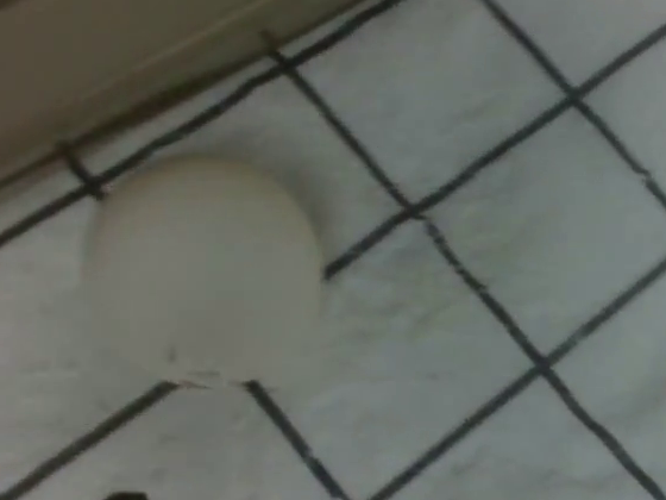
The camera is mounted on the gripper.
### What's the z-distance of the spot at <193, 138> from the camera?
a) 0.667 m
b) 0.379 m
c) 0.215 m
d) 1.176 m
c

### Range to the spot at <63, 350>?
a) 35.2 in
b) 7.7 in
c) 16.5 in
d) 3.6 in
b

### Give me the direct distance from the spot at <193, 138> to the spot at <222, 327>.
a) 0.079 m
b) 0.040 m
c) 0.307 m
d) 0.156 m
b

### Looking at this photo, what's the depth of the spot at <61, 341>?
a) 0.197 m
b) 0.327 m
a

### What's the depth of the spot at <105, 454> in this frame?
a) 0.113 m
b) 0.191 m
b

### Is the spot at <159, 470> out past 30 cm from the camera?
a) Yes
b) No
b

